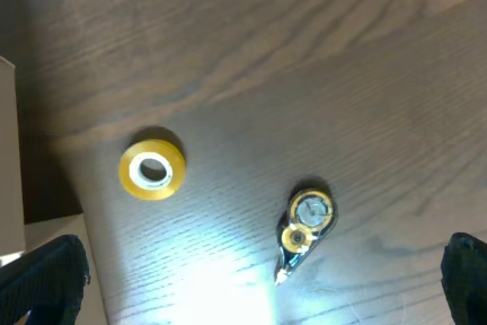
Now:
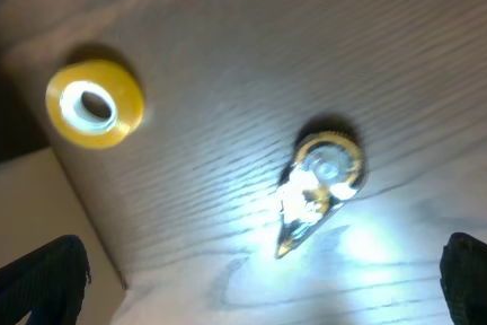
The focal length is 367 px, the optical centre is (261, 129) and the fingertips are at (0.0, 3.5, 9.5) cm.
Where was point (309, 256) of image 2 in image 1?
[296, 284]
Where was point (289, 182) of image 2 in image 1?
[285, 225]
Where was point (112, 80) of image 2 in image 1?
[170, 152]
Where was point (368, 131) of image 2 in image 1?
[336, 188]
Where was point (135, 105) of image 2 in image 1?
[181, 171]
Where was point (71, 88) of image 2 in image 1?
[140, 156]
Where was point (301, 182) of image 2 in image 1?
[294, 224]
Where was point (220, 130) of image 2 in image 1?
[238, 189]
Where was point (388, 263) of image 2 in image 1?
[352, 286]
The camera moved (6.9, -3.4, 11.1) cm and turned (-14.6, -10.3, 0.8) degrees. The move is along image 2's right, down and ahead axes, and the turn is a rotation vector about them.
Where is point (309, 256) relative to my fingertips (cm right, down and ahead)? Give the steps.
Match in image 1: (296, 284)
Lens distortion: small
With the camera's turn undone = (296, 284) rotated by (14.6, 10.3, -0.8) degrees = (361, 185)
Disparity in y = 185 − 256 = -71 px
Pixels from centre = 185 − 129 = 56 px
Depth = (focal length × move down − pixels from centre × move ahead) / disparity = (367 × (-3.4) − 56 × 11.1) / (-71) = (-1247.8 − 621.6) / (-71) = -1869.4 / (-71) = 26.3 cm
Right of the camera = (x − centre x) × depth / focal length = (309 − 261) × 26.3 / 367 = 3.4 cm
Down from the camera = (y − centre y) × depth / focal length = (256 − 129) × 26.3 / 367 = 9.1 cm
Offset = (right, down, depth) − fingertips = (3.4, 9.1, 26.3) − (0.0, 3.5, 9.5) = (3.4, 5.6, 16.8) cm
Between the fingers? no
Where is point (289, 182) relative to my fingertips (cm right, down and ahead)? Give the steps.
Match in image 1: (285, 225)
Lens distortion: small
With the camera's turn undone = (285, 225) rotated by (14.6, 10.3, -0.8) degrees = (352, 130)
Disparity in x = 352 − 289 = 63 px
Pixels from centre = 352 − 261 = 91 px
Depth = (focal length × move right − pixels from centre × move ahead) / disparity = (367 × 6.9 − 91 × 11.1) / 63 = (2532.3 − 1010.1) / 63 = 1522.2 / 63 = 24.2 cm
Right of the camera = (x − centre x) × depth / focal length = (289 − 261) × 24.2 / 367 = 1.8 cm
Down from the camera = (y − centre y) × depth / focal length = (182 − 129) × 24.2 / 367 = 3.5 cm
Offset = (right, down, depth) − fingertips = (1.8, 3.5, 24.2) − (0.0, 3.5, 9.5) = (1.8, 0.0, 14.7) cm
Between the fingers? no
